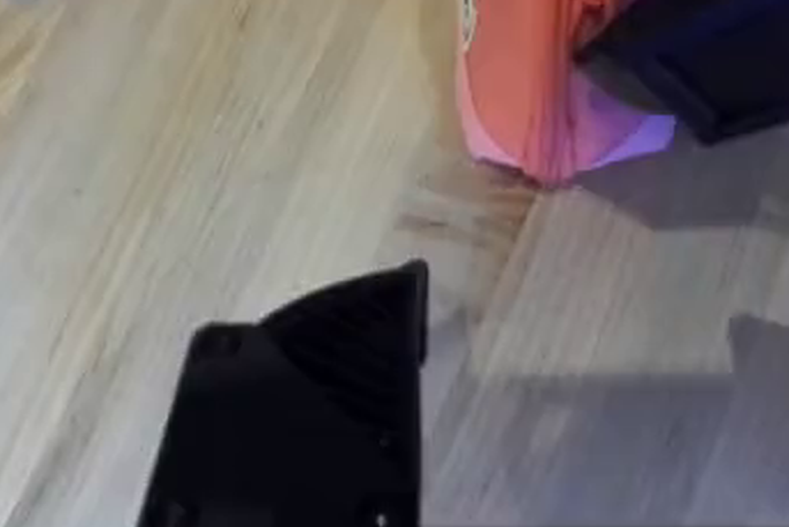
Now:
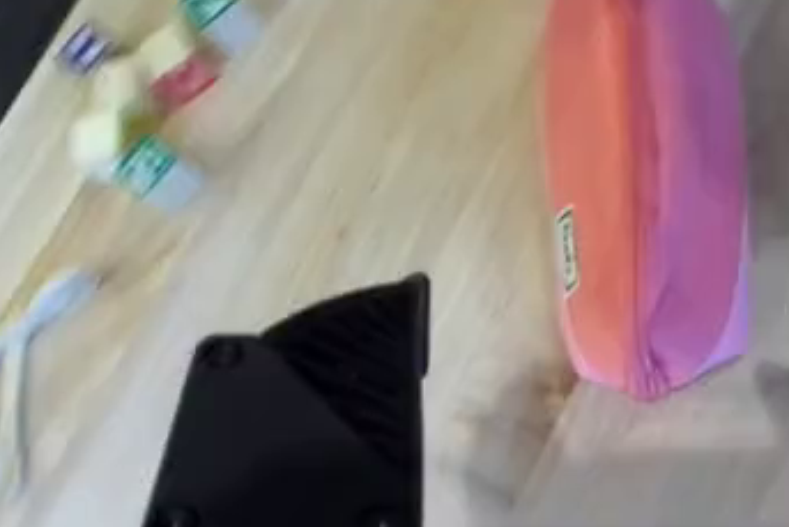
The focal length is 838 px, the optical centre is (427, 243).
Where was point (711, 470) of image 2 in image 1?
[715, 256]
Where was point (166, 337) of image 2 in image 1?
[23, 163]
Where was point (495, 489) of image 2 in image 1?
[457, 302]
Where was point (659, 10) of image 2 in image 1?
out of view
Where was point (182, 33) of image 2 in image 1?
out of view
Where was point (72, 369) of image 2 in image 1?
out of view
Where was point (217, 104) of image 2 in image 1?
out of view
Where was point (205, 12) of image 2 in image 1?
out of view
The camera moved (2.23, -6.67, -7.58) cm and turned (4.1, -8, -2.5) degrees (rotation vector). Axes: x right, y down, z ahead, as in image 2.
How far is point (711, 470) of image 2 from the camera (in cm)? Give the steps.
Same point in image 1: (715, 256)
Lens distortion: small
Corrected for the turn = (715, 256) rotated by (-4.1, 8, 2.5) degrees = (853, 335)
Parallax in x = 853 − 711 = 142 px
Pixels from centre = 853 − 427 = 426 px
Depth = (focal length × move right − pixels from centre × move ahead) / parallax = (838 × 2.23 − 426 × (-7.58)) / 142 = (1868.74 − (-3229.08)) / 142 = 5097.82 / 142 = 35.9 cm
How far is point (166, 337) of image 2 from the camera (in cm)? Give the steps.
Same point in image 1: (23, 163)
Lens distortion: small
Corrected for the turn = (23, 163) rotated by (-4.1, 8, 2.5) degrees = (163, 212)
Parallax in y = 212 − 337 = -125 px
Pixels from centre = 212 − 243 = -31 px
Depth = (focal length × move down − pixels from centre × move ahead) / parallax = (838 × (-6.67) − (-31) × (-7.58)) / (-125) = (-5589.46 − 234.98) / (-125) = -5824.44 / (-125) = 46.6 cm
